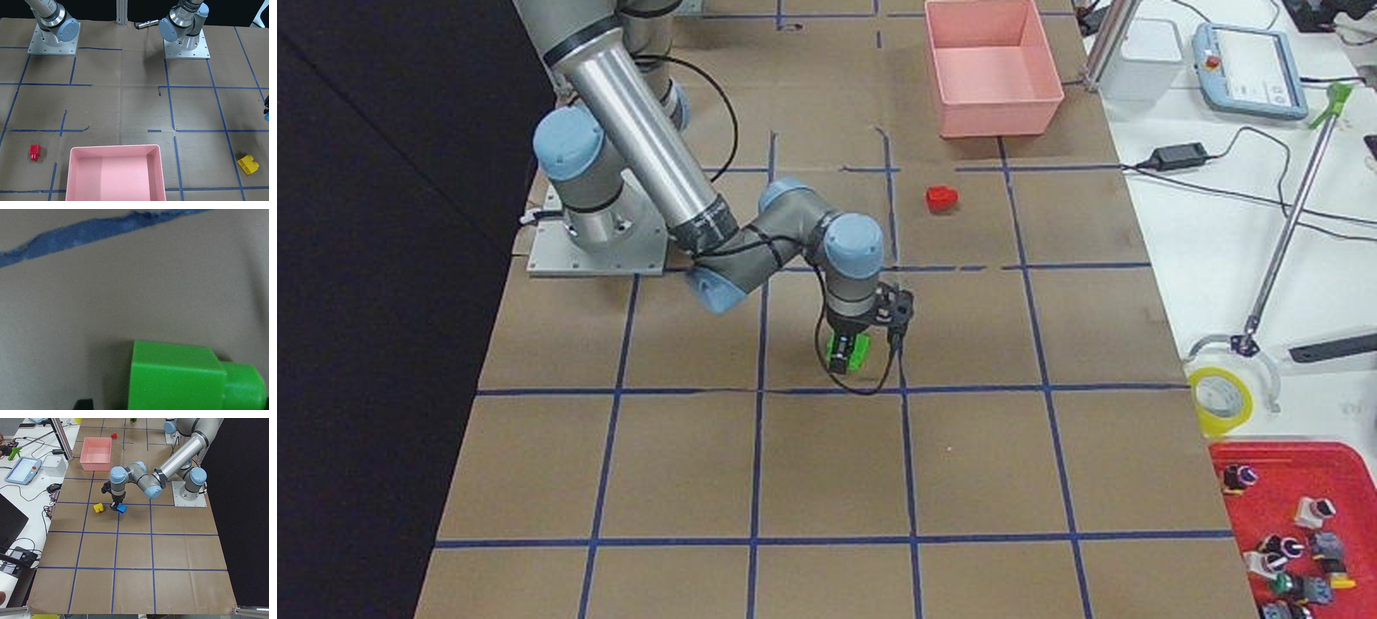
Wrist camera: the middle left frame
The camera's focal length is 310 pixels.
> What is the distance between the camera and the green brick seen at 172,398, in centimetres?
12.5 centimetres.
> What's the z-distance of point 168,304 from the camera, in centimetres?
Somewhere near 15.1 centimetres.
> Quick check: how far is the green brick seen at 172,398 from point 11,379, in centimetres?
It's about 8.3 centimetres.
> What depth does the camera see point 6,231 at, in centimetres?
Around 14.7 centimetres.
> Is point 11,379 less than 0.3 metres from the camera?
Yes.
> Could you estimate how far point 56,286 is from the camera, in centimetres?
About 15.1 centimetres from the camera.
